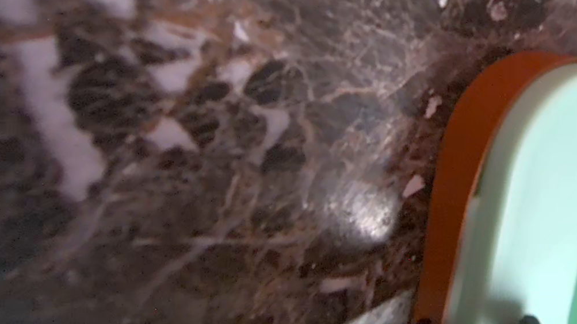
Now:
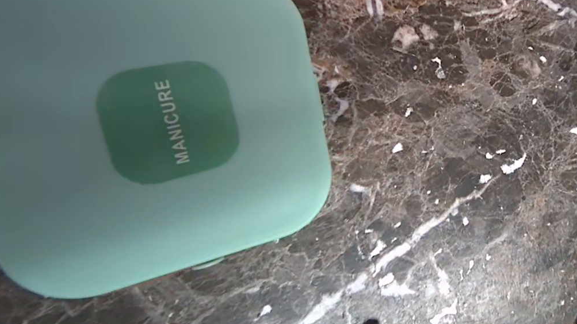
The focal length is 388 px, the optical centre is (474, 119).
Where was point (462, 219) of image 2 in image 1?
hidden
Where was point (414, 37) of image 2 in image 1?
out of view
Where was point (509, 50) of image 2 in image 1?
out of view
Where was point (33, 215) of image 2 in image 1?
out of view
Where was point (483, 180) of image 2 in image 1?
hidden
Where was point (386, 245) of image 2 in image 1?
out of view
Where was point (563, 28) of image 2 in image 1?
out of view
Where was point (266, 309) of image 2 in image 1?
out of view
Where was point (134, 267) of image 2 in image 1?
out of view
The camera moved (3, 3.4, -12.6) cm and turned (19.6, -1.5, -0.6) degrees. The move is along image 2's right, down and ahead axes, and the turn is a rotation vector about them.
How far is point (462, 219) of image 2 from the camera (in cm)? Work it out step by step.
In image 1: hidden, so can't triangulate
Estimated depth ≈ 23.2 cm
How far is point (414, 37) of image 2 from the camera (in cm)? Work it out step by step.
In image 1: out of view, so can't triangulate
Estimated depth ≈ 22.4 cm
